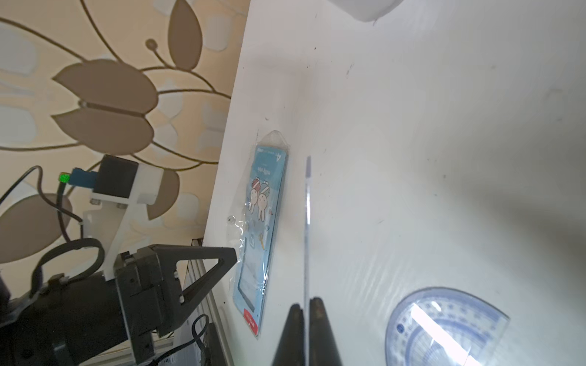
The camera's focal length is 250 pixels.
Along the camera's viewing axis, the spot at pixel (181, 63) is 47.2cm out.
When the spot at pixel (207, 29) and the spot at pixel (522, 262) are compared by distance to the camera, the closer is the spot at pixel (522, 262).
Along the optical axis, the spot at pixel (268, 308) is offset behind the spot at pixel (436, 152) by 14.8cm.
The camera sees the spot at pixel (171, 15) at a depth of 43.8cm.
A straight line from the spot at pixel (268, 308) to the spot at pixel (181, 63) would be 43.2cm long.
